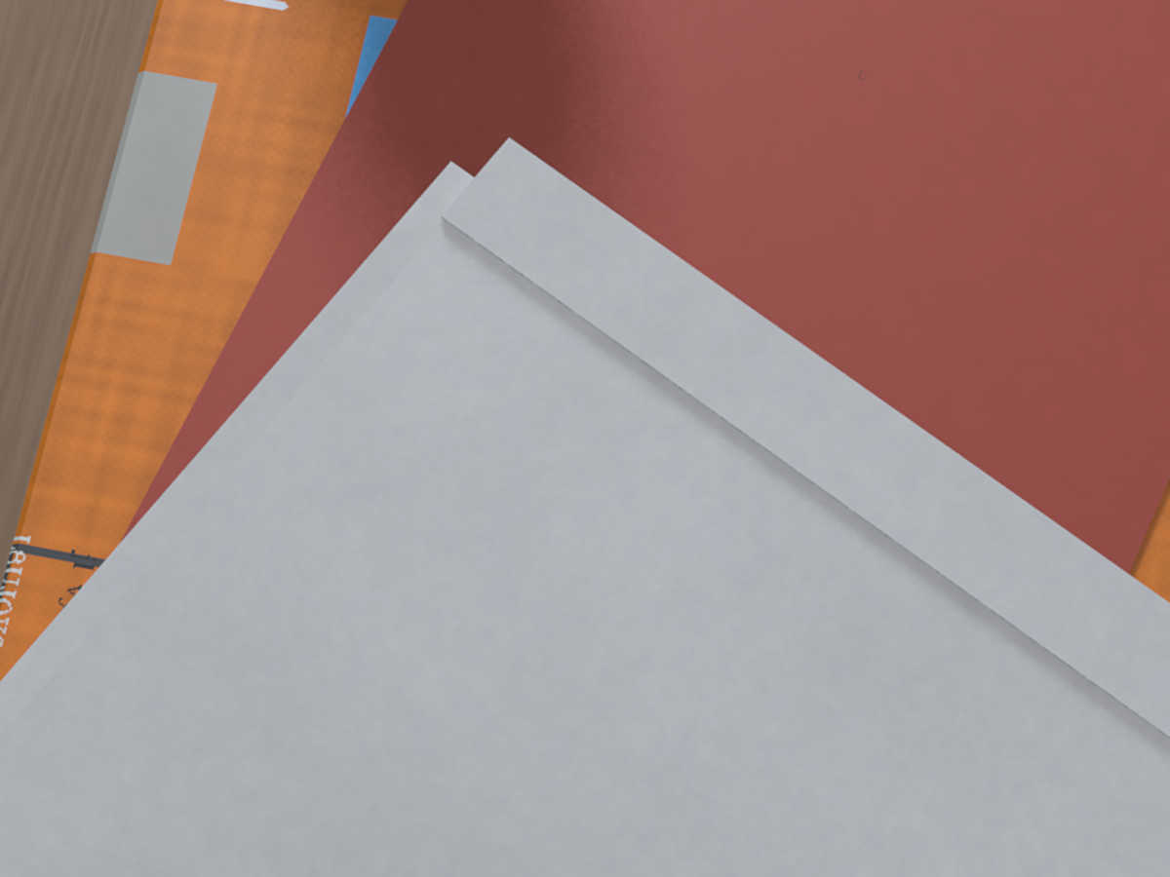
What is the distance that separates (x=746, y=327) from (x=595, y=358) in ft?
0.056

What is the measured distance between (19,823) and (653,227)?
58.1cm

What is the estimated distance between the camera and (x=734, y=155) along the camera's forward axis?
954 millimetres

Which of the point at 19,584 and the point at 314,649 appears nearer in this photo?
the point at 314,649

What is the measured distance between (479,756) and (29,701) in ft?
0.158

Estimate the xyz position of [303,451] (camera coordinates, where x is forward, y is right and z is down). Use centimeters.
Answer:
(39.3, -3.1, 0.1)

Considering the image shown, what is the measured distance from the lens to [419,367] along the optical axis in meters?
0.397

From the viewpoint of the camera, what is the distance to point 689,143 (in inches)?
37.62

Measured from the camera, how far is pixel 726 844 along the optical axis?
0.377 metres

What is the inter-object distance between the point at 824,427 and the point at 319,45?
0.593 meters

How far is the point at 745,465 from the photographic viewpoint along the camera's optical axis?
392 mm

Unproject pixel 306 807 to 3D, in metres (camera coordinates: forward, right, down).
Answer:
(0.379, -0.029, 0.039)

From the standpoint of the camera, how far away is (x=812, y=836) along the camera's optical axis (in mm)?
378

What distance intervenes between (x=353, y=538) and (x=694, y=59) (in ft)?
1.928

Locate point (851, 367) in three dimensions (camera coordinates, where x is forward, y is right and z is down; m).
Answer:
(0.932, 0.069, -0.018)

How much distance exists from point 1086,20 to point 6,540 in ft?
3.470

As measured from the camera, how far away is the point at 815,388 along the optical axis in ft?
1.295

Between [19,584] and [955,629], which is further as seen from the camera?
[19,584]

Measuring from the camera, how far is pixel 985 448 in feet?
3.032

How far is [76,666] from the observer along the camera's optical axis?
385mm
